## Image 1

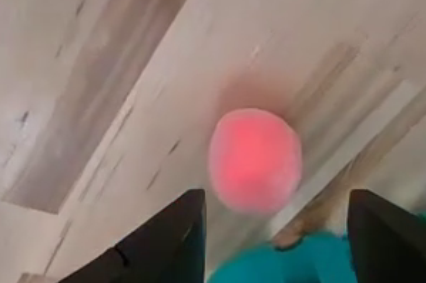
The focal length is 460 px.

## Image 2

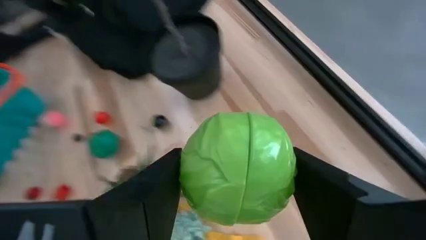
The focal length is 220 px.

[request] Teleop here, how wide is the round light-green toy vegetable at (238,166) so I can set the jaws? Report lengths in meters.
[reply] 0.05 meters
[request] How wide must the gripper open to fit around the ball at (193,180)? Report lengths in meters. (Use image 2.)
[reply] 0.05 meters
